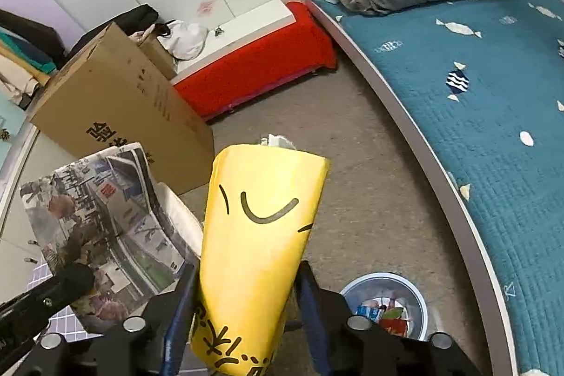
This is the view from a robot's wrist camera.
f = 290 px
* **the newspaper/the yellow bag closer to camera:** The yellow bag.
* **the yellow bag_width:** 4 centimetres.
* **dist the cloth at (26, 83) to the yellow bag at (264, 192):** 139 centimetres.
